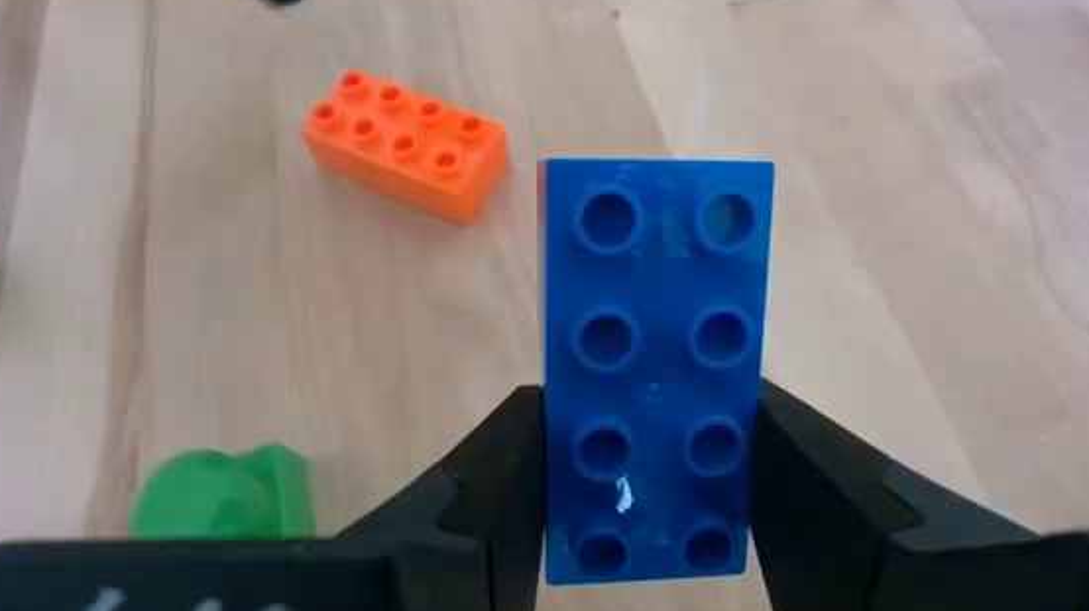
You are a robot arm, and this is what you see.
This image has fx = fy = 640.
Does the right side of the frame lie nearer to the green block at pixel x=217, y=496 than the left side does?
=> No.
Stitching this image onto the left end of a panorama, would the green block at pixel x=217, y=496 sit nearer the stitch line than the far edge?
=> No.
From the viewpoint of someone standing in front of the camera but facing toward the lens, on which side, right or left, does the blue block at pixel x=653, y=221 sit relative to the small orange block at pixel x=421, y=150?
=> Left.
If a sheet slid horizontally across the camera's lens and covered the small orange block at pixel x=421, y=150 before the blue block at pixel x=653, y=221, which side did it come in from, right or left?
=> Left.
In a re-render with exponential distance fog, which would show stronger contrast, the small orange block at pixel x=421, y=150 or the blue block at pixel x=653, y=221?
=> The blue block.
